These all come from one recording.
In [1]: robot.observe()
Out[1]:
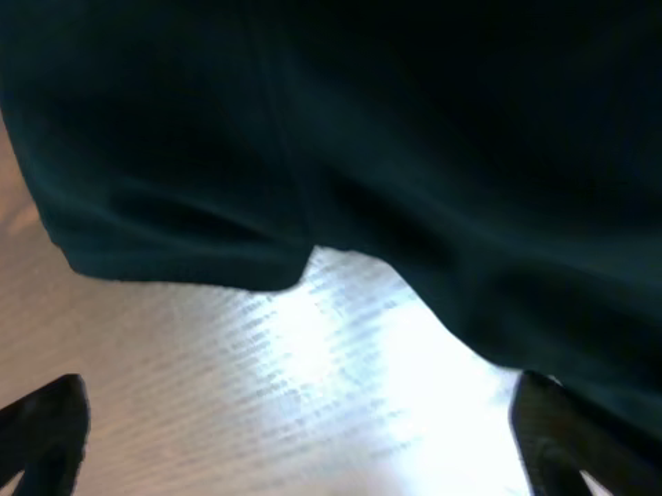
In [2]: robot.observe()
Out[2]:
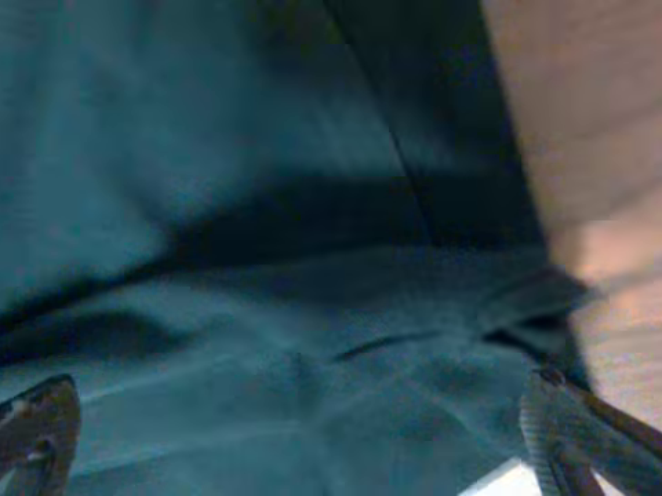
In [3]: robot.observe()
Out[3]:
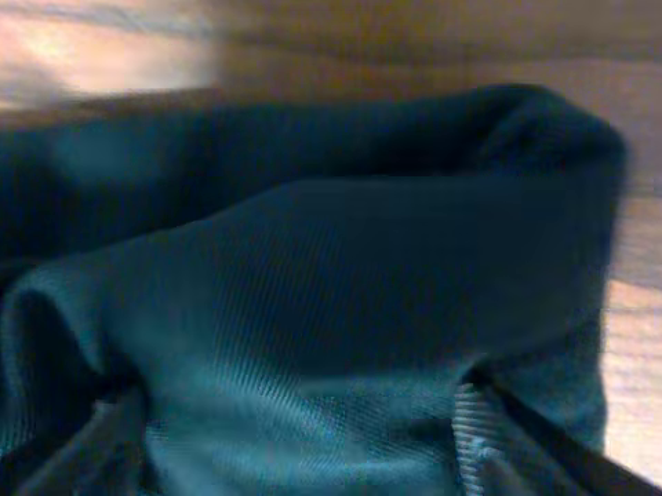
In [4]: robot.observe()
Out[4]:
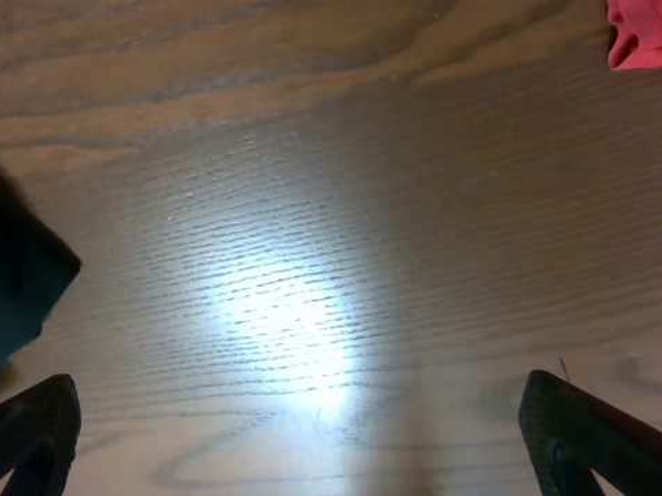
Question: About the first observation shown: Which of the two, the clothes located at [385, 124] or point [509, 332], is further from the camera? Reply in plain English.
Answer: It's point [509, 332].

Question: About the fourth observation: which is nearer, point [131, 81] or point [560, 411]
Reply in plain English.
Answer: Point [560, 411], I think.

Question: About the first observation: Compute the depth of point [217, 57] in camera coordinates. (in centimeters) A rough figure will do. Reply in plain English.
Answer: Maybe 13 centimetres.

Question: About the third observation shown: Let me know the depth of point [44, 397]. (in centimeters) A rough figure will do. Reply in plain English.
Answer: It's about 8 centimetres away.

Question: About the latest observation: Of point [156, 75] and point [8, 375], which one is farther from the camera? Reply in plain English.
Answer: It's point [8, 375].

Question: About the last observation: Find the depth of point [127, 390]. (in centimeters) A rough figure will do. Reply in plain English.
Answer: Approximately 28 centimetres.

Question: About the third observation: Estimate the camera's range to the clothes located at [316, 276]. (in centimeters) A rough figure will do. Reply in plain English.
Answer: It's 8 centimetres away.

